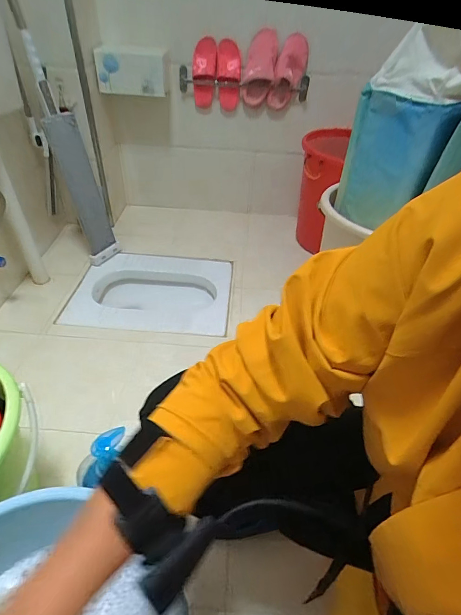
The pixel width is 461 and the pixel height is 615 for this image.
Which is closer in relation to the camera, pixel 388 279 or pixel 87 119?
pixel 388 279

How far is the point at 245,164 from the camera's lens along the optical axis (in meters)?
1.445

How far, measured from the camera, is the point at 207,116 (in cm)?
135.0

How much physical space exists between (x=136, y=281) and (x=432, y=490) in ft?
3.977

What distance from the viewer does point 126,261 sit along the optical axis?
1.298 meters

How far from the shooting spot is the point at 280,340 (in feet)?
0.832

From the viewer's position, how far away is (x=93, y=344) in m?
1.022

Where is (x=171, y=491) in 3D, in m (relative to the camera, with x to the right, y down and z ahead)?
(-0.045, 0.140, 0.268)

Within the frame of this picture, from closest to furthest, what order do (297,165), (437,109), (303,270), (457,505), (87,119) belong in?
(457,505)
(303,270)
(437,109)
(87,119)
(297,165)

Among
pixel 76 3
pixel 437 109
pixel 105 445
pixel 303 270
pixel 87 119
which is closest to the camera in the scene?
pixel 303 270

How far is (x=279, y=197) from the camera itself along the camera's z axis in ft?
5.315

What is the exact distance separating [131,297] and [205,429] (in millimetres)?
1055

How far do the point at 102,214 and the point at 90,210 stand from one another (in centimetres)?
4.7

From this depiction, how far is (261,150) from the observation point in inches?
55.18

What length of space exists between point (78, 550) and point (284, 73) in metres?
1.363

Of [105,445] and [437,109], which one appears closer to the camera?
[105,445]

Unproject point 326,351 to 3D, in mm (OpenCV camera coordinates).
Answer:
(69, 31, 249)

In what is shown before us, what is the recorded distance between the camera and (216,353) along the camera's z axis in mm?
321

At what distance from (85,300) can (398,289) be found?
1.119 metres

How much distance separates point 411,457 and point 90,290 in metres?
1.155

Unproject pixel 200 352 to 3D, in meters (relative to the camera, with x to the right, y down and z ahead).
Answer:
(-0.089, 0.135, 1.056)

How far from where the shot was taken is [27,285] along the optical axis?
113.1cm

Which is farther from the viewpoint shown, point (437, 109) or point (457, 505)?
point (437, 109)
